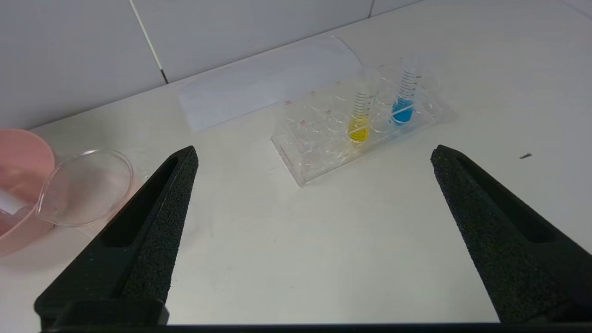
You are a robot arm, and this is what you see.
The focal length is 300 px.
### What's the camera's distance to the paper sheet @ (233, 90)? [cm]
47.2 centimetres

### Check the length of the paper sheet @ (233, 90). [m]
0.303 metres

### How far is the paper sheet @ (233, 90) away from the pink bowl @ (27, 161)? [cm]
28.1 centimetres

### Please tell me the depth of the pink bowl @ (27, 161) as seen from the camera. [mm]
367 millimetres

